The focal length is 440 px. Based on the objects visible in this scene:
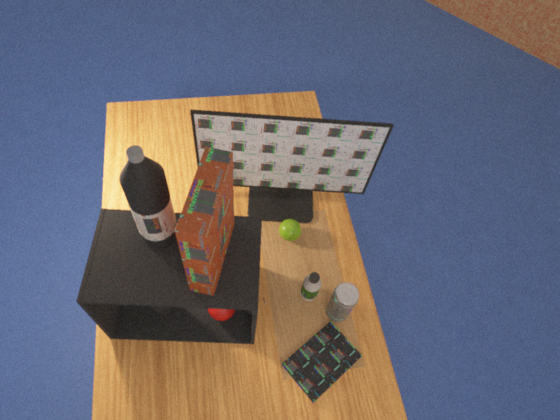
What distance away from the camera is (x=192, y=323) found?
1.258 meters

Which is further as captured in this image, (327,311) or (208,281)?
(327,311)

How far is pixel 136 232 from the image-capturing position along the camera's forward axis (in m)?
1.068

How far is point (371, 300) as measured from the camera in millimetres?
1347

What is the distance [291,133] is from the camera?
120.9 cm

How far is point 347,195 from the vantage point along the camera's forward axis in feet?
7.933

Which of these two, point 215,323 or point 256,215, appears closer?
point 215,323

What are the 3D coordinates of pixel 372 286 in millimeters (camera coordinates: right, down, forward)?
(451, 373, 2150)

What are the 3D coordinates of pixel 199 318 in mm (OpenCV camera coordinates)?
(-232, 312, 1266)

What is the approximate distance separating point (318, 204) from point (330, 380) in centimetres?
57.5

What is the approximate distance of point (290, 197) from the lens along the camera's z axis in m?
1.508

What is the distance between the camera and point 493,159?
264.0 cm

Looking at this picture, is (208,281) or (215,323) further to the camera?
(215,323)

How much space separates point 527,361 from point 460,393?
0.374 metres

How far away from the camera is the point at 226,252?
3.478 feet

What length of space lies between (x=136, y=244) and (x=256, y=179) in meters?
0.472

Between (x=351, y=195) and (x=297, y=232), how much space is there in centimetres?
109.3

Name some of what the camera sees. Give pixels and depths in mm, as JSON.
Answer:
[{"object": "jar", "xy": [342, 302], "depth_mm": 1178}, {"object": "box", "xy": [207, 220], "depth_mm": 773}, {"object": "book", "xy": [321, 361], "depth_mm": 1229}, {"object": "bottle", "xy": [311, 286], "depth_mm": 1250}]
